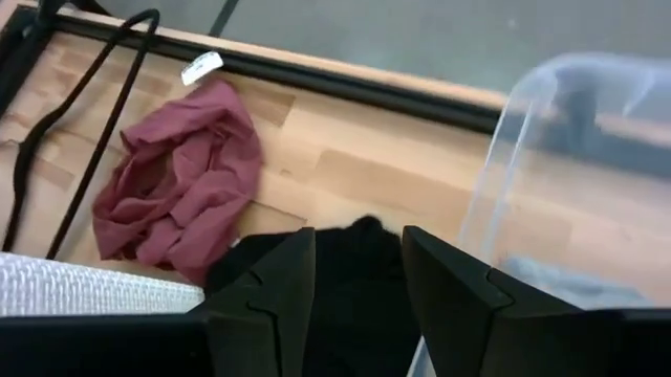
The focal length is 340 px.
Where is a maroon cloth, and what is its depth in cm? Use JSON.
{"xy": [178, 193], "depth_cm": 33.6}
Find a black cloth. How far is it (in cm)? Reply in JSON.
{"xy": [364, 328], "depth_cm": 28.4}
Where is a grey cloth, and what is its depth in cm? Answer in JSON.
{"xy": [585, 291], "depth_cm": 25.1}
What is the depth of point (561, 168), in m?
0.284
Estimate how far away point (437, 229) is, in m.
0.298
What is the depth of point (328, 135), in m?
0.355
